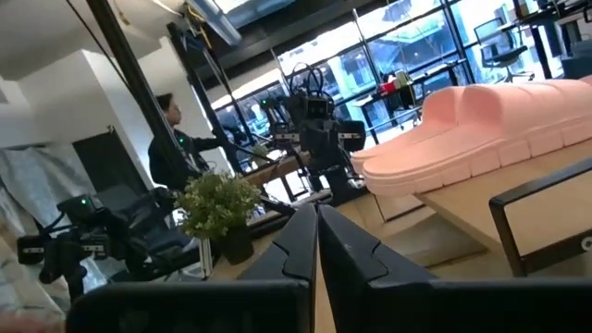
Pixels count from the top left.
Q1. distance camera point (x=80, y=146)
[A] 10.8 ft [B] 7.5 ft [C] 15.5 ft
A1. A

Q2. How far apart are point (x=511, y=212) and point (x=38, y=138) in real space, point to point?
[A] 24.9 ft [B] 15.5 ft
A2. B

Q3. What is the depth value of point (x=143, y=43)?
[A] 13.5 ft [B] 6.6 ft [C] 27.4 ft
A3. A

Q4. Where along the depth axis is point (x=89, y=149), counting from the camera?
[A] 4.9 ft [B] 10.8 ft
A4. B

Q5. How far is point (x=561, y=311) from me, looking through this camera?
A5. 0.1 ft.

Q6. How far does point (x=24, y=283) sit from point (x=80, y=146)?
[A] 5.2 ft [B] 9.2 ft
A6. A

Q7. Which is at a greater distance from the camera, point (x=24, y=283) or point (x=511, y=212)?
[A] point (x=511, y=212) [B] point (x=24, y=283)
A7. B

